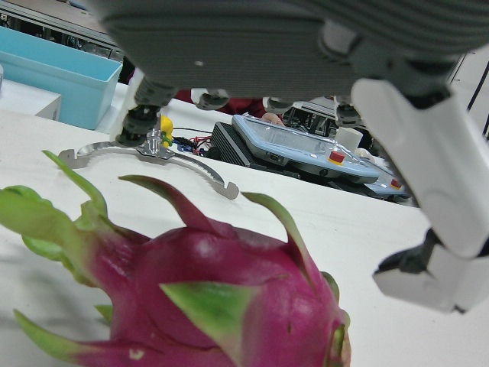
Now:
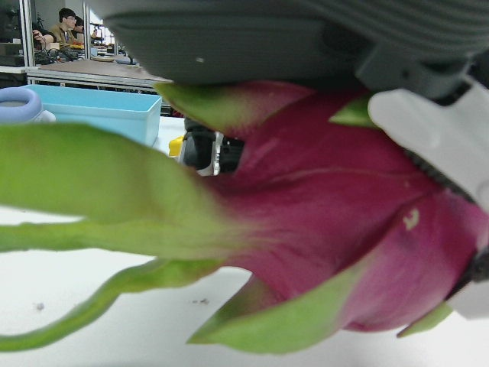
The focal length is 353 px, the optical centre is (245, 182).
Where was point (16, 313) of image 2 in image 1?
out of view
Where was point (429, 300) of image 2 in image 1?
out of view
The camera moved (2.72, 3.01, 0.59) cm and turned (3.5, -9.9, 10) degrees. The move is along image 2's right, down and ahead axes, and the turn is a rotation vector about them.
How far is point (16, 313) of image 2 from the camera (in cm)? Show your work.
Match in image 1: out of view, so can't triangulate
Estimated depth: about 21.0 cm
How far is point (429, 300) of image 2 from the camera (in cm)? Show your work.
Match in image 1: out of view, so can't triangulate
Estimated depth: about 9.4 cm
